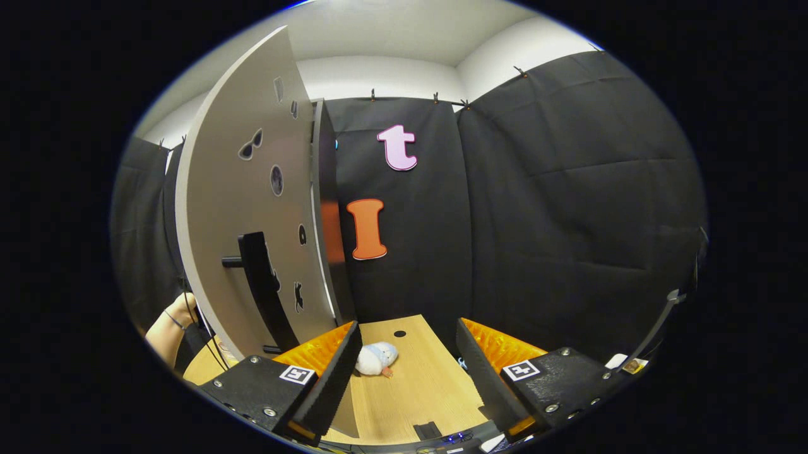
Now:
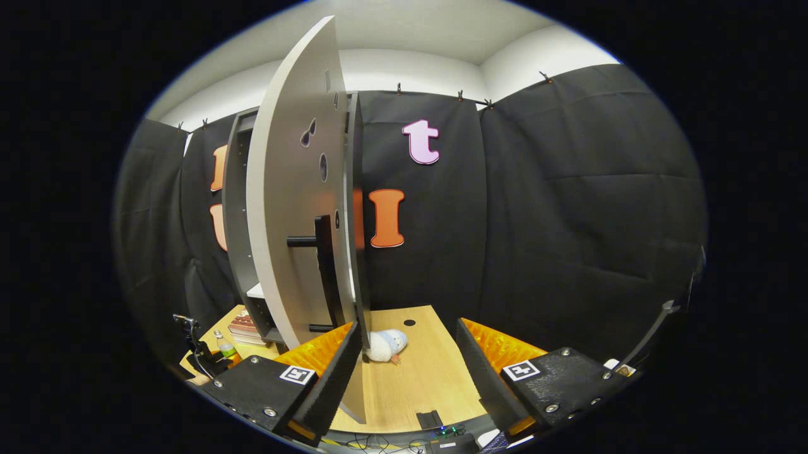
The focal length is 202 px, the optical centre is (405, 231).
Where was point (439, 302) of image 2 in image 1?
[429, 312]
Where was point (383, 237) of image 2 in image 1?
[365, 248]
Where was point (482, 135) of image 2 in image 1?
[460, 137]
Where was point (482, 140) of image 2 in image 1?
[460, 142]
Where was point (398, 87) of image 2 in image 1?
[371, 93]
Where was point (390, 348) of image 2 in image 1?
[380, 361]
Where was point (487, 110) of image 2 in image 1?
[464, 110]
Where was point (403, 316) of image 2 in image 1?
[393, 327]
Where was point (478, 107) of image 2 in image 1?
[455, 108]
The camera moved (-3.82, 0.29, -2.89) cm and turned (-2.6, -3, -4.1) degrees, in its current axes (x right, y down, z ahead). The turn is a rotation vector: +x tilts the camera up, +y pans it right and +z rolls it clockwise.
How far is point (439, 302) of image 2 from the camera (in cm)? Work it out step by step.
In image 1: (429, 312)
Lens distortion: too large to triangulate
Depth ~ 114.8 cm
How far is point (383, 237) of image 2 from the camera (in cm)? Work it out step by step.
In image 1: (365, 248)
Lens distortion: small
With the camera's turn undone = (365, 248) rotated by (2.6, 3, 4.1) degrees = (375, 236)
Disparity in x = 375 - 383 = -8 px, too small to triangulate
Depth ~ 105.4 cm
